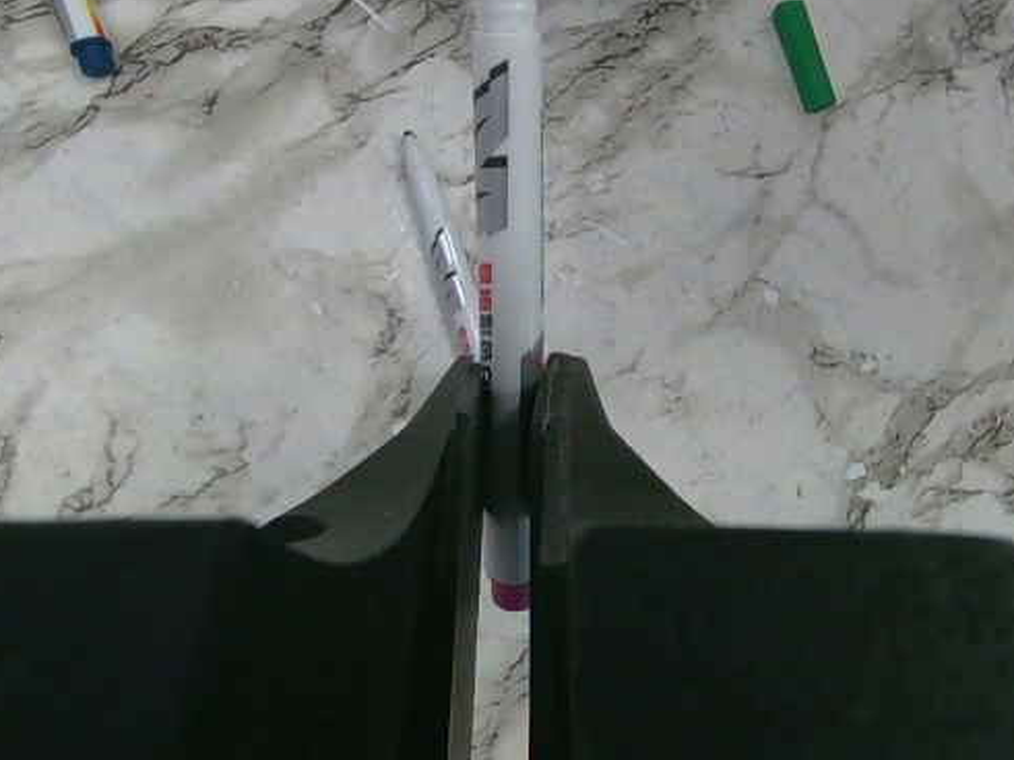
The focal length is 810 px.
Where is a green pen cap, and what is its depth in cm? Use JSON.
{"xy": [794, 32], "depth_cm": 29.9}
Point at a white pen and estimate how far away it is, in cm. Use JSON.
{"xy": [504, 46], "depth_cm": 10.8}
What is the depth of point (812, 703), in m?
0.030
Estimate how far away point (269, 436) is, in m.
0.221
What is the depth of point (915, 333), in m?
0.301
